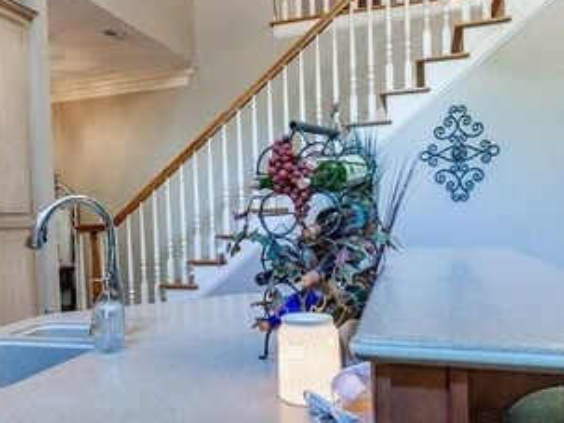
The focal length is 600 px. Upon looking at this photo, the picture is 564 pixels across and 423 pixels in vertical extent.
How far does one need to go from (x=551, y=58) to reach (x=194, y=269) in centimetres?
264

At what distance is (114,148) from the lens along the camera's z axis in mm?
6097

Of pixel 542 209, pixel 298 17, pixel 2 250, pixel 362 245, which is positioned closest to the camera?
pixel 362 245

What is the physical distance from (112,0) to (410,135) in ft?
7.30

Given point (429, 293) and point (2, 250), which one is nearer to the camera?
point (429, 293)

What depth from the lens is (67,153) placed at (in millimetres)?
6231

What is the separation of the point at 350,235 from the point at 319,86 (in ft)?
10.4

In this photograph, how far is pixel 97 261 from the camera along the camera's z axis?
16.3ft

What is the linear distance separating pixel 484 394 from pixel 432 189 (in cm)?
328

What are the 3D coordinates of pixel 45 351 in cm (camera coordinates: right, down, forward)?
(-70, 41, 169)

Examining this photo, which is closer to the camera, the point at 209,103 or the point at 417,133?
the point at 417,133

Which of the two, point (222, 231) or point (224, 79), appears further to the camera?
point (224, 79)

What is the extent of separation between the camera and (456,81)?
13.3 feet

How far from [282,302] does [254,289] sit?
3.03m

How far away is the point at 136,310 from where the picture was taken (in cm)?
217

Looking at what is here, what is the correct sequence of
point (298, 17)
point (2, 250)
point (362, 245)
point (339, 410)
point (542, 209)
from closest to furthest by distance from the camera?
point (339, 410), point (362, 245), point (2, 250), point (542, 209), point (298, 17)

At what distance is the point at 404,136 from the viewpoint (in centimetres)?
411

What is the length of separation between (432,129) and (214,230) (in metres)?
1.68

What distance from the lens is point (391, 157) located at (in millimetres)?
4103

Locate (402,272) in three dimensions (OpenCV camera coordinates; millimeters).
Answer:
(272, 144, 1444)

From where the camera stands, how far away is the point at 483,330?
79 cm

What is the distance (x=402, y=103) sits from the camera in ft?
13.5

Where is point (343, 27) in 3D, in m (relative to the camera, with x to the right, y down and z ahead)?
(0.48, -1.52, 5.20)
